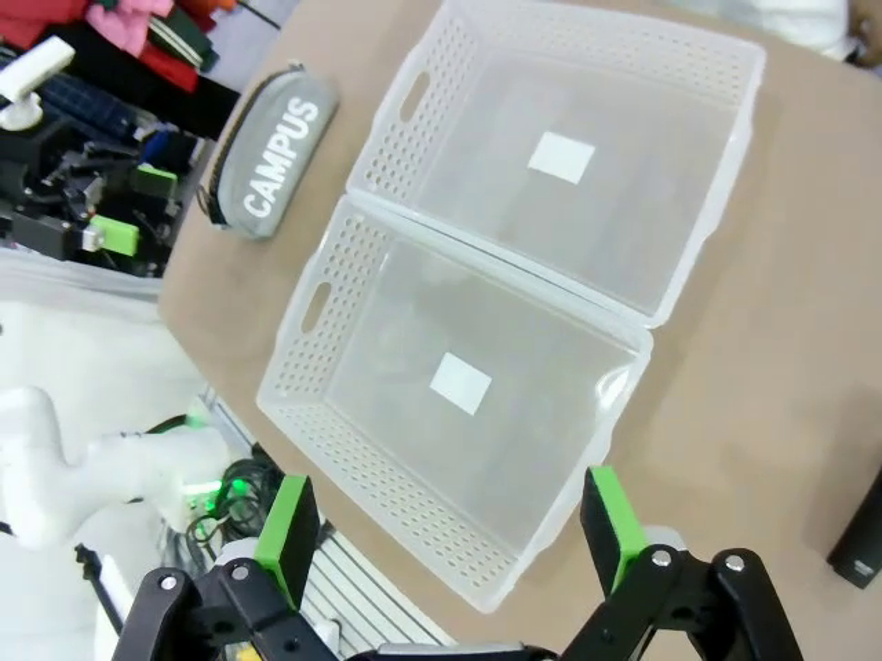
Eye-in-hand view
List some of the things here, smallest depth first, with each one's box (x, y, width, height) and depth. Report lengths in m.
white plastic basket: [347, 0, 418, 328]; 0.375 m
white plastic basket: [258, 198, 394, 413]; 0.414 m
red cloth: [138, 43, 60, 49]; 1.347 m

